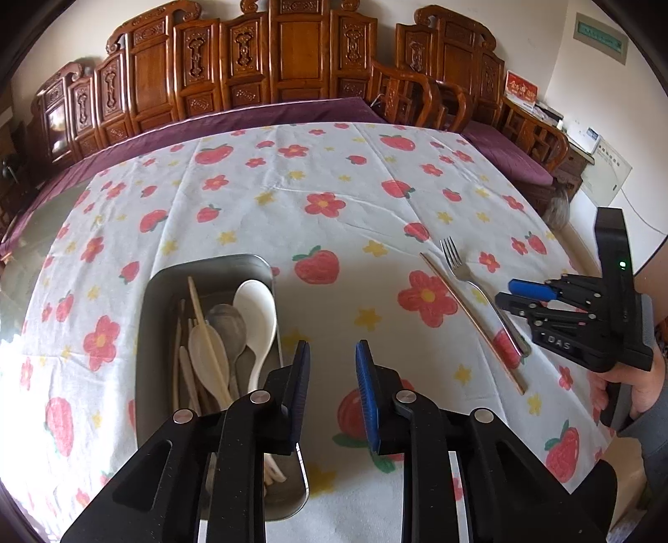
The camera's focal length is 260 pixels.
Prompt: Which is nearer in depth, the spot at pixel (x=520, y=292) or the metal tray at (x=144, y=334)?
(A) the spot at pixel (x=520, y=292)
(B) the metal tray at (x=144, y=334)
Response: B

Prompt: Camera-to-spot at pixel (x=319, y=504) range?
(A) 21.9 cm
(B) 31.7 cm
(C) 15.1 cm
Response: C

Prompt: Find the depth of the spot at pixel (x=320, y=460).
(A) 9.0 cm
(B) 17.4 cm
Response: B

